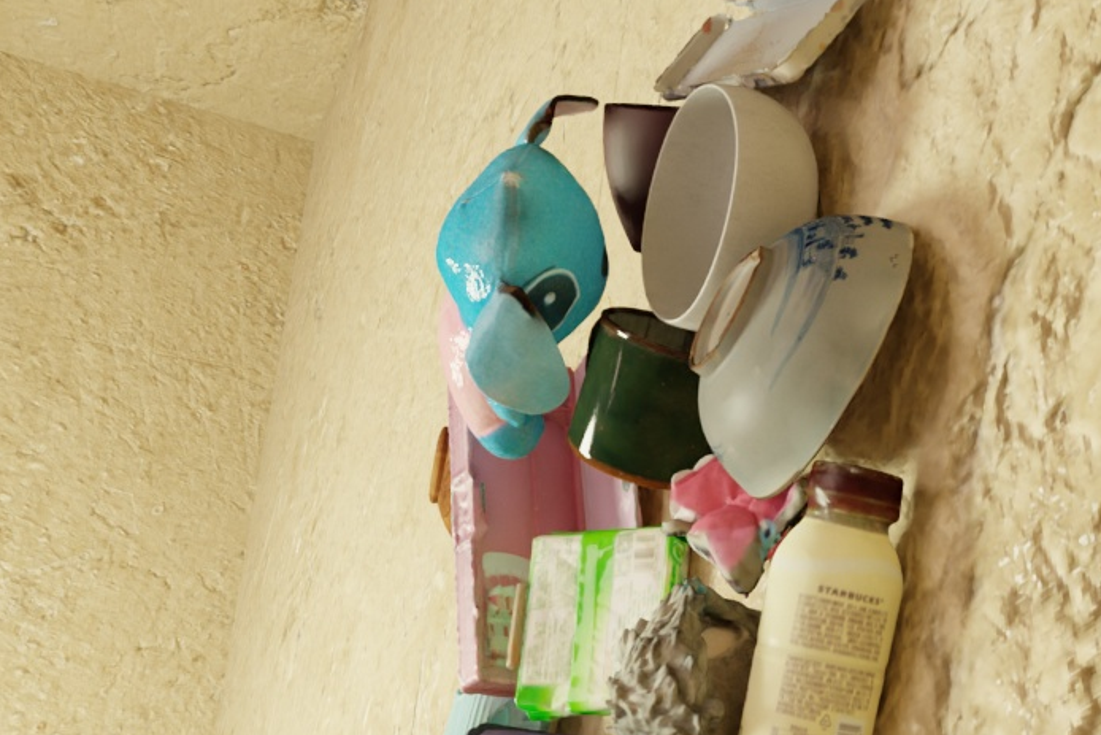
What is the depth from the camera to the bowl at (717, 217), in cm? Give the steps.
Edge pixels: (697, 88), (697, 328)
Physical span parallel to the image plane ≈ 12.9 cm
Span in the image = 328 − 88 = 240 px
Focal length ≈ 1460 px
Depth = focal length × physical span ÷ span in the image = 1460 × 12.9 ÷ 240 = 78.5 cm
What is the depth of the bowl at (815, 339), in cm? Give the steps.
Edge pixels: (884, 217), (747, 492)
Physical span parallel to the image plane ≈ 14.3 cm
Span in the image = √((884 − 747)² + (492 − 217)²) = 307 px
Depth = focal length × physical span ÷ span in the image = 1460 × 14.3 ÷ 307 = 68.0 cm
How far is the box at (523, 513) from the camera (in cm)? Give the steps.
Edge pixels: (452, 400), (467, 692)
Physical span parallel to the image plane ≈ 18.3 cm
Span in the image = √((467 − 452)² + (692 − 400)²) = 292 px
Depth = focal length × physical span ÷ span in the image = 1460 × 18.3 ÷ 292 = 91.5 cm
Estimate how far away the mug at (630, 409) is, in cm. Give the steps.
Edge pixels: (639, 309), (639, 486)
Physical span parallel to the image plane ≈ 10.1 cm
Span in the image = 486 − 309 = 177 px
Depth = focal length × physical span ÷ span in the image = 1460 × 10.1 ÷ 177 = 83.3 cm
